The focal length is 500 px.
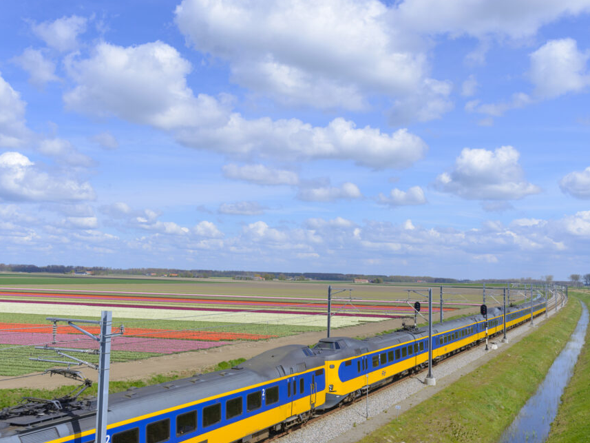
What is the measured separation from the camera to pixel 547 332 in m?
69.3

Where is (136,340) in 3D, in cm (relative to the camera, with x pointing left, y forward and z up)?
(1799, 5715, -1358)

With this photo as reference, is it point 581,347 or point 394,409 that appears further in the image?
point 581,347

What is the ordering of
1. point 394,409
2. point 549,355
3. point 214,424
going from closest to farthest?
point 214,424, point 394,409, point 549,355

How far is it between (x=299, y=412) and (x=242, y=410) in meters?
4.89

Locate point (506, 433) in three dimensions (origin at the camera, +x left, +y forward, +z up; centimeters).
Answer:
(-1279, 3066, -1282)

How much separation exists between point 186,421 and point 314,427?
9.33 m

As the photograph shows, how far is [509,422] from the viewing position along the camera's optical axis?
32587mm

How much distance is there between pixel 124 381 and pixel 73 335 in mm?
29071

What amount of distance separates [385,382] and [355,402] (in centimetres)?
501

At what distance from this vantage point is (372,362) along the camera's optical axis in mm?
32282

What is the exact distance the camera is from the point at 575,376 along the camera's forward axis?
46.7m

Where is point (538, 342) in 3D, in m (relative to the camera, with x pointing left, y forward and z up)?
(-28.78, 60.01, -14.32)

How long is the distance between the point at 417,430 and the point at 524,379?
20214mm

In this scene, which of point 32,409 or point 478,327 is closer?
point 32,409

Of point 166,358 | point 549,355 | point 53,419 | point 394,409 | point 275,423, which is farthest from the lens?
point 549,355

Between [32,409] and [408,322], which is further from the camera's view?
[408,322]

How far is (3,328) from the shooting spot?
62609mm

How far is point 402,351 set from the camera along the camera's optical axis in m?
37.0

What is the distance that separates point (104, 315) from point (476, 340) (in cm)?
4970

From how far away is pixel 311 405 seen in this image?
26.1 metres

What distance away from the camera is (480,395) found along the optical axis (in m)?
34.0

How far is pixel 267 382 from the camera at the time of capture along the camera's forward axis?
22.6 meters
